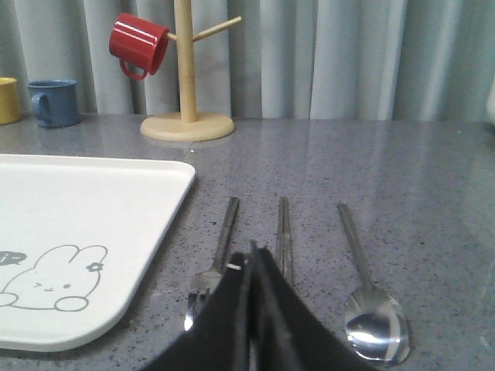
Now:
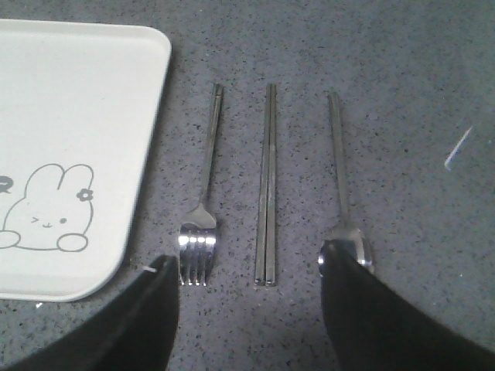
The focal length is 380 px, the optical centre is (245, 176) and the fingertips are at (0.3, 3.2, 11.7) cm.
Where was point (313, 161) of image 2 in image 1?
[329, 248]
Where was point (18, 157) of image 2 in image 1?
[38, 240]
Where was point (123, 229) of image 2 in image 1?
[127, 292]
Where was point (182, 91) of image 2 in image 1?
[201, 202]
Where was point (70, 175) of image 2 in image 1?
[84, 253]
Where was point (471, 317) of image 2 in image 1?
out of view
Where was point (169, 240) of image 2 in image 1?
[176, 307]
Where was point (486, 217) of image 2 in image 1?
out of view
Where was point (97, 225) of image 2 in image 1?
[101, 290]
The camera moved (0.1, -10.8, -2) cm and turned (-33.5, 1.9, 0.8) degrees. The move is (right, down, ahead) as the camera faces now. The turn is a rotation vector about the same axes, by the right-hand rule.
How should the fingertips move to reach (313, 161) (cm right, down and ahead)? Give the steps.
Match in image 1: (329, 248)
Lens distortion: small
Without the rotation = (329, 248) rotated by (33.5, -1.9, -0.8) degrees = (320, 16)
Shift in y = 16 − 161 = -145 px
Pixels from centre = 16 − 176 = -160 px
Depth = (focal length × move down − pixels from centre × move ahead) / shift = (380 × (-10.8) − (-160) × (-2)) / (-145) = (-4104 − 320) / (-145) = -4424 / (-145) = 30.5 cm
Right of the camera = (x − centre x) × depth / focal length = (313 − 245) × 30.5 / 380 = 5.5 cm
Down from the camera = (y − centre y) × depth / focal length = (161 − 176) × 30.5 / 380 = -1.2 cm
Offset = (right, down, depth) − fingertips = (5.5, -1.2, 30.5) − (0.3, 3.2, 11.7) = (5.2, -4.4, 18.8) cm
If I closed now, would that point be between the fingertips? no
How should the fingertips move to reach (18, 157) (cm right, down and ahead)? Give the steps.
Match in image 1: (38, 240)
Lens distortion: small
Without the rotation = (38, 240) rotated by (33.5, -1.9, -0.8) degrees = (4, 10)
Shift in y = 10 − 157 = -147 px
Pixels from centre = 10 − 176 = -166 px
Depth = (focal length × move down − pixels from centre × move ahead) / shift = (380 × (-10.8) − (-166) × (-2)) / (-147) = (-4104 − 332) / (-147) = -4436 / (-147) = 30.2 cm
Right of the camera ≈ -17.9 cm
Down from the camera ≈ -1.5 cm
Offset = (right, down, depth) − fingertips = (-17.9, -1.5, 30.2) − (0.3, 3.2, 11.7) = (-18.2, -4.7, 18.5) cm
If I closed now, would that point be between the fingertips? no
